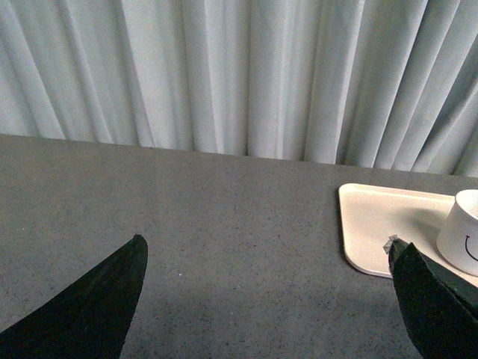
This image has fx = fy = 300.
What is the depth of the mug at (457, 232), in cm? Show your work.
Physical span ≈ 9.9 cm
Edge pixels: (457, 194), (457, 267)
Span in pixels = 267 − 194 = 73 px
Distance = focal length × physical span / span in pixels = 300 × 9.9 / 73 = 40.7 cm
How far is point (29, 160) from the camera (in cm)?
67.6
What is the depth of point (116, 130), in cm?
76.2
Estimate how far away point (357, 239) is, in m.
0.460
